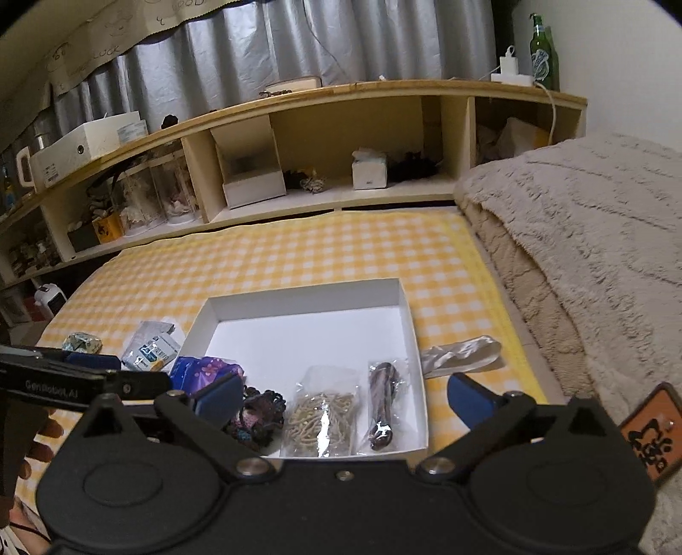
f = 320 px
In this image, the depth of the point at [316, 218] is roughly 74.4 centimeters.
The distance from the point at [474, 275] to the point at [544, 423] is 48.5 centimeters.
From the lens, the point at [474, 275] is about 52.4 centimeters away.
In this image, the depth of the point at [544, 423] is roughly 7.4 centimeters.
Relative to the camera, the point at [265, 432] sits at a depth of 31.2 centimeters.
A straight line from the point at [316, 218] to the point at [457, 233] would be 33.0 centimeters long.
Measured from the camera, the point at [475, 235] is 62.4 centimeters away.
